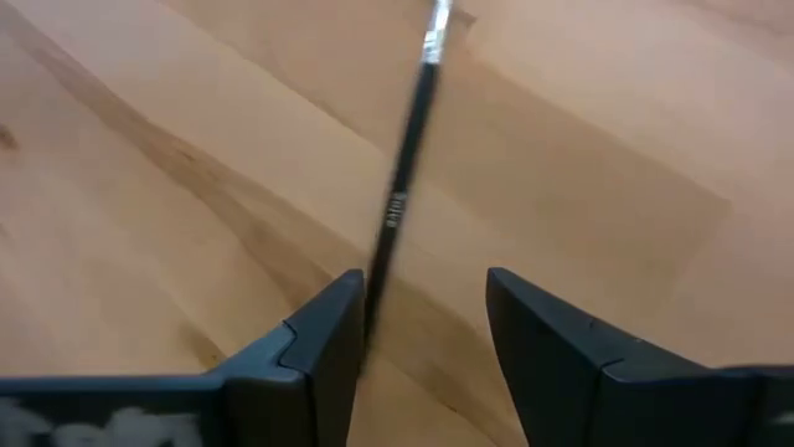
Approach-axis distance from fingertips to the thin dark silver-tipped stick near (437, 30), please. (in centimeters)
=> It's 5.8 centimeters.
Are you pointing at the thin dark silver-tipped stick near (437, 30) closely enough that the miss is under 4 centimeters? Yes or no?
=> no
